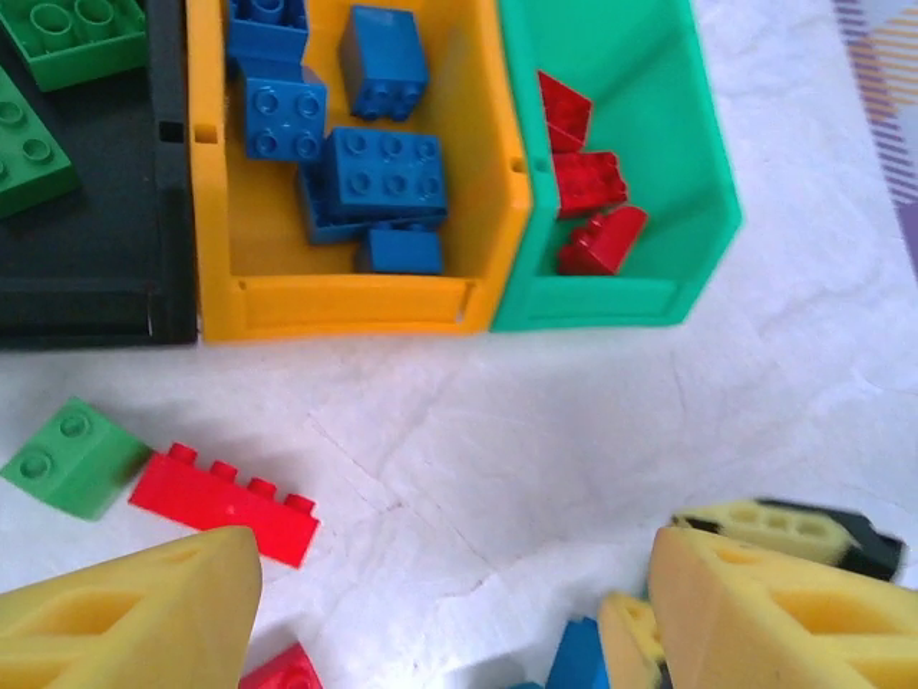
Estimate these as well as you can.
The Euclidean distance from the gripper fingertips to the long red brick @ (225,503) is 13.6 cm.
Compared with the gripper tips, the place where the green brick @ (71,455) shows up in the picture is higher.
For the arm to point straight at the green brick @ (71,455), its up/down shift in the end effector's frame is 4.2 cm down.
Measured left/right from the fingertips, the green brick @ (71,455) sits 12.7 cm to the left.
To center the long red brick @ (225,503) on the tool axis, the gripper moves 8.1 cm to the left and 6.5 cm down.
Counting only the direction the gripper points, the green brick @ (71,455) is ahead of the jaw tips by 8.3 cm.
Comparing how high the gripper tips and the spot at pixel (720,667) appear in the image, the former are higher.
